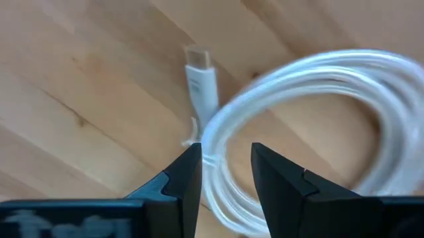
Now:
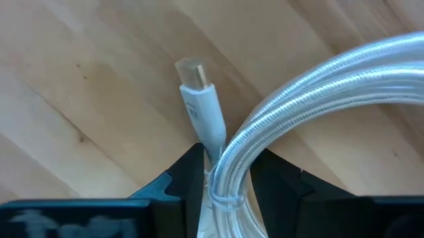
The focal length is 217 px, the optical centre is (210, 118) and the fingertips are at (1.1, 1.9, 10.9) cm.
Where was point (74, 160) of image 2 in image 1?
[76, 143]
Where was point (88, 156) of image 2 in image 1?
[89, 138]
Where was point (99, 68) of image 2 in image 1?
[92, 60]
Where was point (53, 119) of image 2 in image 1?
[54, 108]
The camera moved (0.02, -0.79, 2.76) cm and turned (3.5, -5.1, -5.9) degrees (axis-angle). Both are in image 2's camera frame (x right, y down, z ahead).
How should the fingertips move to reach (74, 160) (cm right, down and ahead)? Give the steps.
Same point in image 1: (76, 143)
Lens distortion: small
With the camera's turn undone = (76, 143) rotated by (-3.5, 5.1, 5.9) degrees = (98, 143)
Parallax in x = 98 - 74 = 24 px
Pixels from centre = 98 - 210 = -112 px
Depth = (focal length × move right - pixels from centre × move ahead) / parallax = (217 × 0.02 - (-112) × 2.76) / 24 = (4.34 - (-309.12)) / 24 = 313.46 / 24 = 13.1 cm
Right of the camera ≈ -8.4 cm
Down from the camera ≈ 2.6 cm
Offset = (right, down, depth) - fingertips = (-8.4, 2.6, 13.1) - (1.1, 1.9, 10.9) = (-9.5, 0.7, 2.2) cm
If I closed now, would that point be between the fingertips? no
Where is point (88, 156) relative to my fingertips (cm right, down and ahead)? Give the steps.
Same point in image 1: (89, 138)
Lens distortion: small
With the camera's turn undone = (89, 138) rotated by (-3.5, 5.1, 5.9) degrees = (111, 139)
Parallax in x = 111 - 88 = 23 px
Pixels from centre = 111 - 210 = -99 px
Depth = (focal length × move right - pixels from centre × move ahead) / parallax = (217 × 0.02 - (-99) × 2.76) / 23 = (4.34 - (-273.24)) / 23 = 277.58 / 23 = 12.1 cm
Right of the camera = (x - centre x) × depth / focal length = (88 - 210) × 12.1 / 217 = -6.8 cm
Down from the camera = (y - centre y) × depth / focal length = (156 - 118) × 12.1 / 217 = 2.1 cm
Offset = (right, down, depth) - fingertips = (-6.8, 2.1, 12.1) - (1.1, 1.9, 10.9) = (-7.9, 0.2, 1.2) cm
If I closed now, would that point be between the fingertips? no
